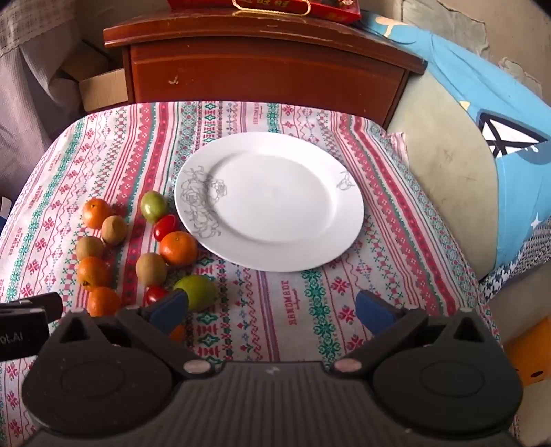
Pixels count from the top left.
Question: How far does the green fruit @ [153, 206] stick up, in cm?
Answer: ~2.2 cm

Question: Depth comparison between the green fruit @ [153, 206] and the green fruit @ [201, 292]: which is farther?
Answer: the green fruit @ [153, 206]

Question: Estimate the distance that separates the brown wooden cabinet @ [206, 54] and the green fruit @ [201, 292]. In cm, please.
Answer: ~30.2 cm

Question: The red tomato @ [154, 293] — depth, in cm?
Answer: ~18.5 cm

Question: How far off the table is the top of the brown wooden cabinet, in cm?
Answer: ~16.4 cm

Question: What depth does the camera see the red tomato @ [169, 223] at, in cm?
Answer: ~22.6 cm

